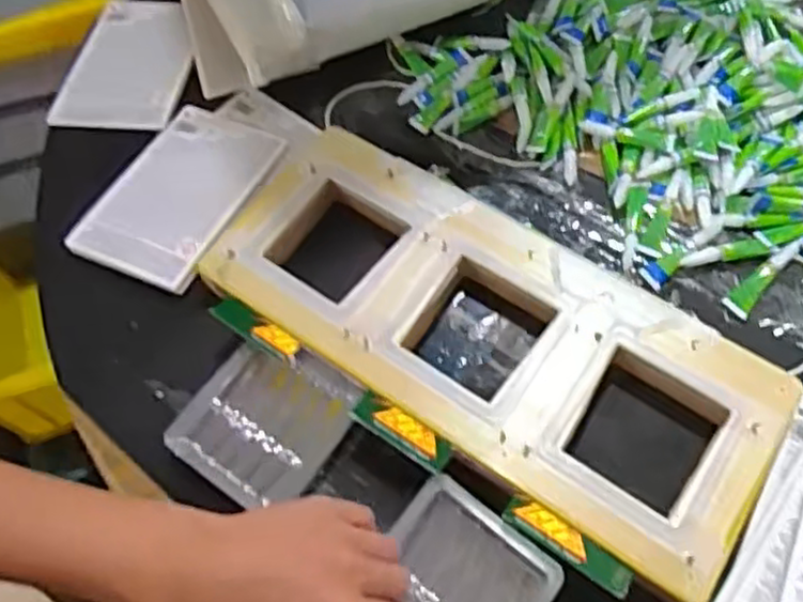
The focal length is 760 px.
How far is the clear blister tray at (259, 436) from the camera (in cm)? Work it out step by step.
Endpoints: (307, 371), (214, 488)
Real span ≈ 10.6 cm
Apparent span = √((307 − 214)² + (488 − 371)²) = 149 px
Distance from the camera = focal length × real span / apparent span = 760 × 10.6 / 149 = 54.1 cm
